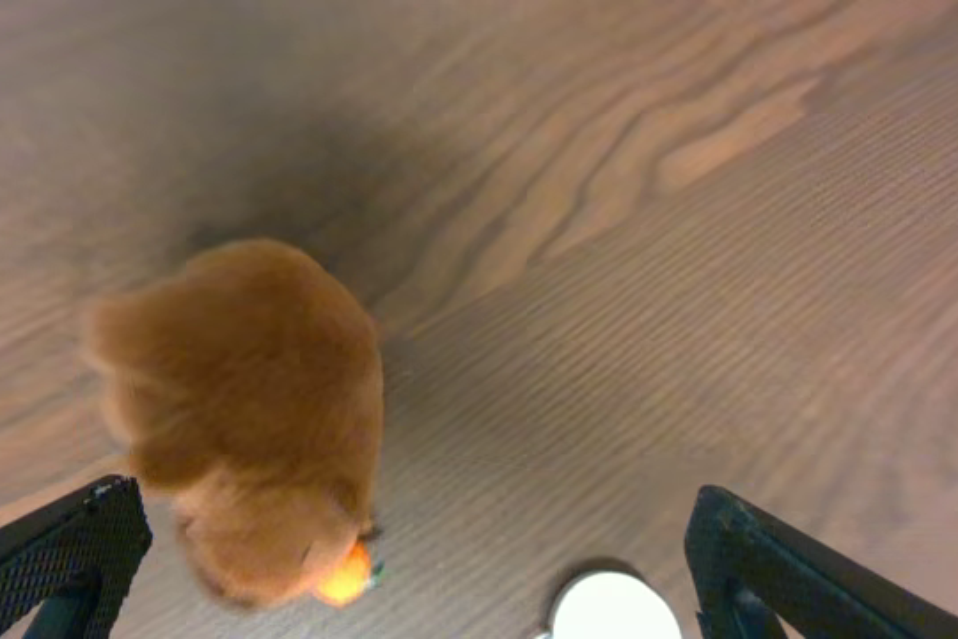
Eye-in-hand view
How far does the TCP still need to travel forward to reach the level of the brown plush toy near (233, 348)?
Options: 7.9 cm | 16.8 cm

7.9 cm

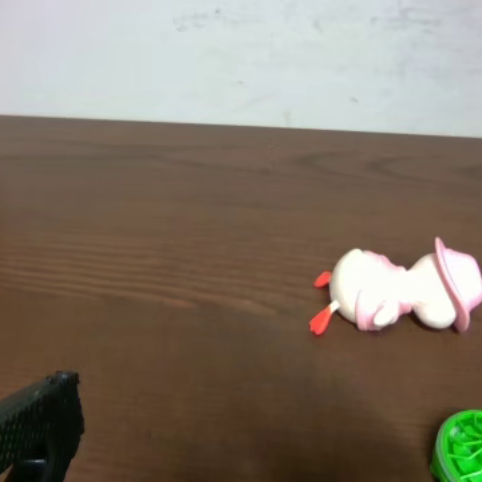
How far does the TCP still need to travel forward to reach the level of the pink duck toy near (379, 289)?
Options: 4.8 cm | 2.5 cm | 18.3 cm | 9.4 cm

18.3 cm

